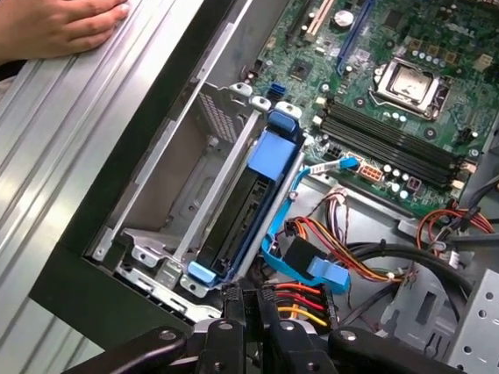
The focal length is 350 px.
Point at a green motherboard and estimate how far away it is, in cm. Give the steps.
Position in the image: (409, 26)
Opposite edges: (283, 12), (493, 123)
Apparent size = √((493 − 283)² + (123 − 12)²) = 238 px
True size ≈ 25.1 cm
Depth = focal length × true size ÷ apparent size = 350 × 25.1 ÷ 238 = 36.9 cm
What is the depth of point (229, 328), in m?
0.11
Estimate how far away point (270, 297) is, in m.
0.14
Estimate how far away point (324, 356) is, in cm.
9.4
